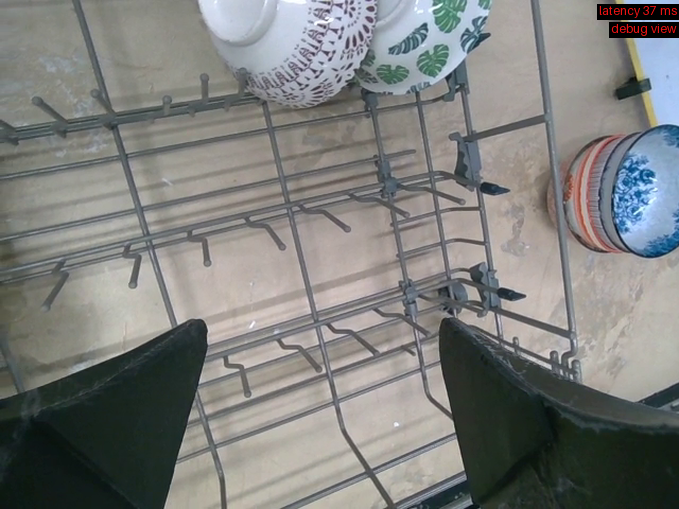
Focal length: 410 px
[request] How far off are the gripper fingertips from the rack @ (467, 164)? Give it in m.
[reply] The gap is 0.232 metres.
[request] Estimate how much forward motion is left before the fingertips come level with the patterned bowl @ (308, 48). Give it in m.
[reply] Around 0.156 metres to go.
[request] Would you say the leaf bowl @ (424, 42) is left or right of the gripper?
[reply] Right, I think.
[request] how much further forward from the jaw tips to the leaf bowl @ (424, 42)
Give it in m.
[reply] Around 0.184 metres to go.
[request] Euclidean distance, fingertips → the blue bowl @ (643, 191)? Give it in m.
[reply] The fingertips are 0.363 metres from the blue bowl @ (643, 191).
